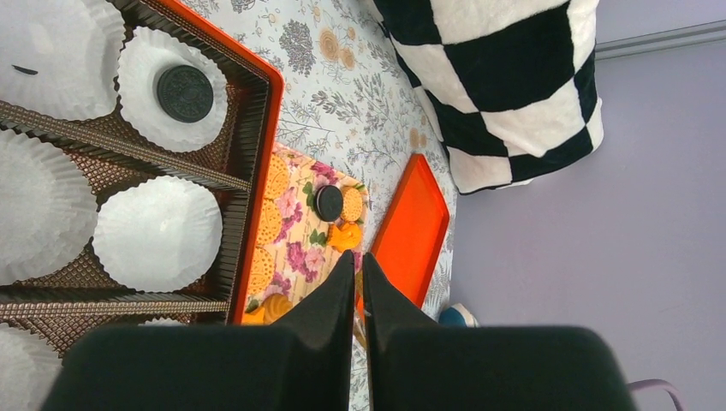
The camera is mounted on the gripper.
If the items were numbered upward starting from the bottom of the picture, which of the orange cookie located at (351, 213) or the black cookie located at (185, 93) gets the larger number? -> The black cookie
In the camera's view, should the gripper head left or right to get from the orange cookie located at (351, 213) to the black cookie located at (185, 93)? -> Left
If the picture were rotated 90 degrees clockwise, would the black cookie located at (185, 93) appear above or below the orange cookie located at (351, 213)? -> Above
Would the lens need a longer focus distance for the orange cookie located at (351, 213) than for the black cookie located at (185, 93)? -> Yes
